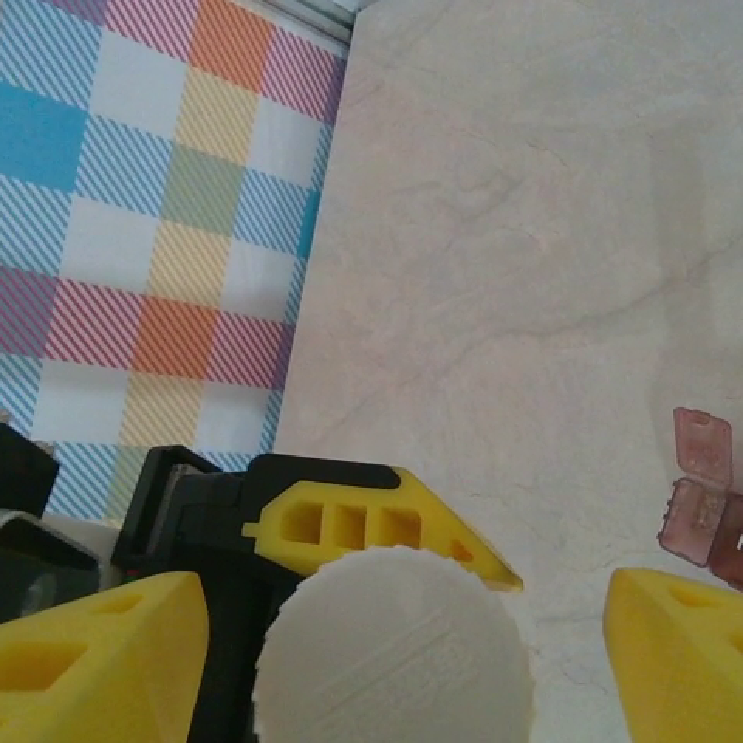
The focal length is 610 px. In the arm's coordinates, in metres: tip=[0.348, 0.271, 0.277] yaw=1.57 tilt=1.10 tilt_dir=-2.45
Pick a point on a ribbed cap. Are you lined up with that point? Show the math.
Ribbed cap: at (397, 650)
Spot straight below the gripper: (401, 603)
Gap right in the picture ≈ 0.002 m
Gap up in the picture ≈ -0.006 m
Picture right, in the arm's axes = (cos(yaw), sin(yaw)) = (cos(1.57), sin(1.57)) = (0.001, 1.000)
Picture up, in the arm's axes = (-sin(yaw), cos(yaw)) = (-1.000, 0.001)
Move = gap right × picture right + gap up × picture up = 0.002 × (0.001, 1.000) + (-0.006) × (-1.000, 0.001) = (0.006, 0.002) m
Goal = tip + move = (0.348, 0.271) + (0.006, 0.002) = (0.354, 0.273) m
Length of the move = √(0.006² + 0.002²) = 0.006 m
Lined up (within 0.02 m)? 0.006 < 0.02, so yes
